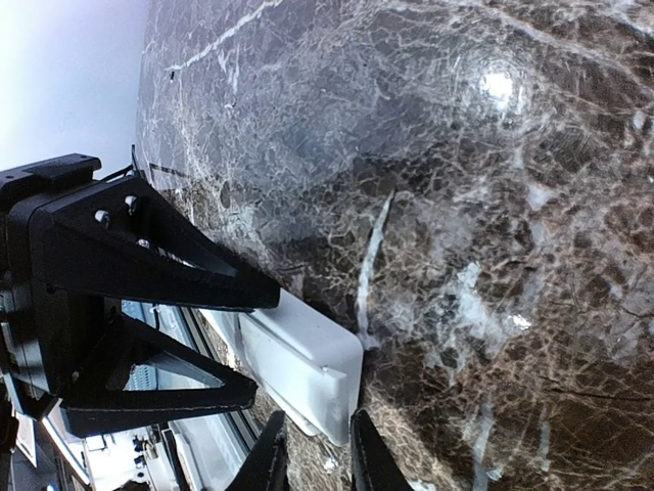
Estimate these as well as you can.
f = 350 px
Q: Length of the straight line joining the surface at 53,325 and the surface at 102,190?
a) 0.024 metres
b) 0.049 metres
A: b
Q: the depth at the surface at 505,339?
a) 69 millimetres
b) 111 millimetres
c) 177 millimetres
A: a
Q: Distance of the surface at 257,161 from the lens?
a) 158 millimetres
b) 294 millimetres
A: a
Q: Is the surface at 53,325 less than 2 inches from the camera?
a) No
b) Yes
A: a
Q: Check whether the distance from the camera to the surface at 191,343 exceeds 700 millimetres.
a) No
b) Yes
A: a
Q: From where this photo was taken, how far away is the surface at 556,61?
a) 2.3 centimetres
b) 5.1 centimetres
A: b
